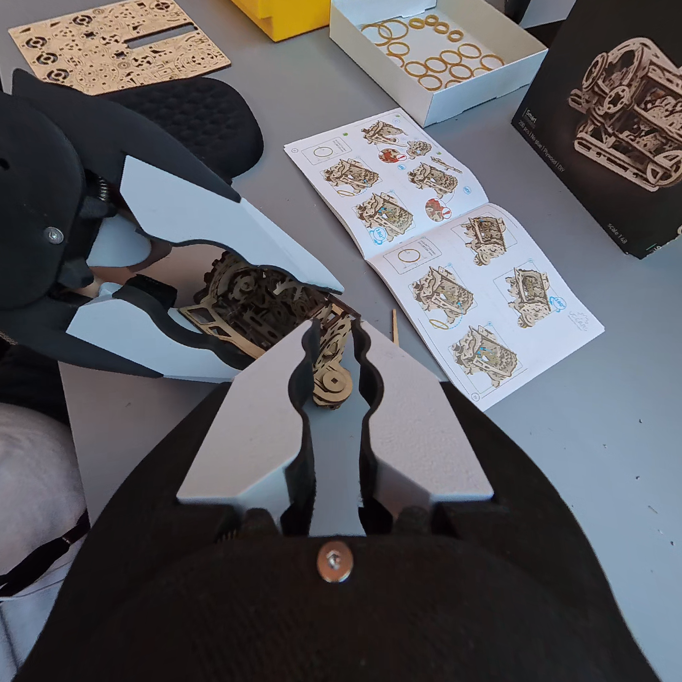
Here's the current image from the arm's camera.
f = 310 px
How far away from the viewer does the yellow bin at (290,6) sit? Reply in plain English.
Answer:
Roughly 35.0 cm.
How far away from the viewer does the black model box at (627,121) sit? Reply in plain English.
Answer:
Roughly 25.2 cm.
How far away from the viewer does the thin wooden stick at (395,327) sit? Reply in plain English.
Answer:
Roughly 24.1 cm.
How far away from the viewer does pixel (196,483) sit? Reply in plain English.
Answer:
Roughly 6.5 cm.
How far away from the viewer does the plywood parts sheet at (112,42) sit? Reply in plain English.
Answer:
Roughly 34.8 cm.
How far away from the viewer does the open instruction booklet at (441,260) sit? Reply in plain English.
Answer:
Roughly 26.1 cm.
